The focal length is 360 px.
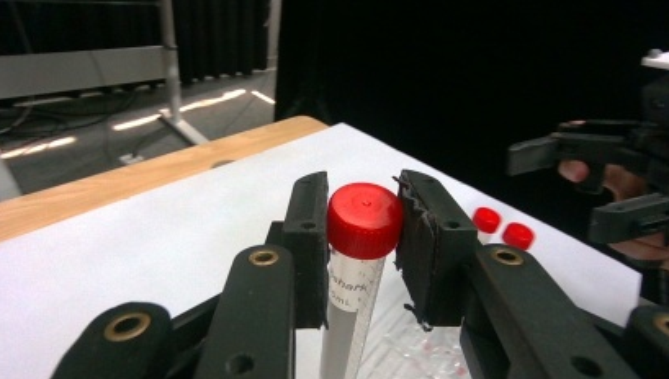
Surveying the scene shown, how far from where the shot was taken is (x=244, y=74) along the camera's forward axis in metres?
2.570

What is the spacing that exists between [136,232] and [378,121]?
3.602 feet

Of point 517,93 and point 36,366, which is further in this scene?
point 517,93

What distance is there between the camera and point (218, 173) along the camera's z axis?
483 millimetres

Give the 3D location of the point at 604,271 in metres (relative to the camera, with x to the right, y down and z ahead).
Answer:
(0.333, 0.102, 0.438)

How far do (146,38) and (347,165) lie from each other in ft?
6.146

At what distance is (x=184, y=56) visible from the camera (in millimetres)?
2152

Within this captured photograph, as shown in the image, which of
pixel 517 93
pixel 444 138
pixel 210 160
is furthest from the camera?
pixel 444 138

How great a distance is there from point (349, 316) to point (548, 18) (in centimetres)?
98.2

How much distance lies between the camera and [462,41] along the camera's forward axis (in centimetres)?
100.6

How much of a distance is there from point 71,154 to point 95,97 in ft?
1.965

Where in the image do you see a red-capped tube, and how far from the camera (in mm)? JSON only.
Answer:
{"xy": [355, 270], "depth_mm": 98}

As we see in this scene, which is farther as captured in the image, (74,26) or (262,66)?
(262,66)

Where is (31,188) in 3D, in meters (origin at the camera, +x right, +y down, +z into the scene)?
(-1.106, -0.003, 1.275)

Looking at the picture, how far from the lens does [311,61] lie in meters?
1.521

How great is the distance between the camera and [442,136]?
115.0 cm

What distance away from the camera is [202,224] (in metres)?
0.398

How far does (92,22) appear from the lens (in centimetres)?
167.4
